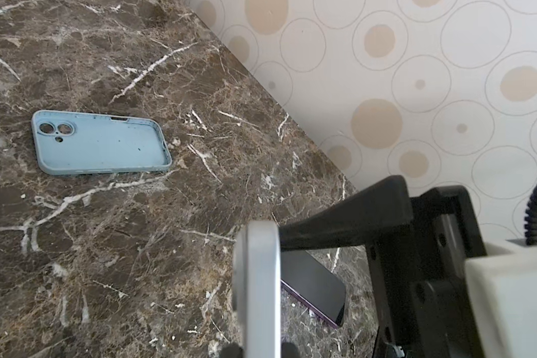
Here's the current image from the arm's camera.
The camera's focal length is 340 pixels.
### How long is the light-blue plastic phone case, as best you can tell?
About 15.0 cm.

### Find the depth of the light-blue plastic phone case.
About 40.5 cm.

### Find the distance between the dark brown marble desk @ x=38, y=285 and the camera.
About 29.0 cm.

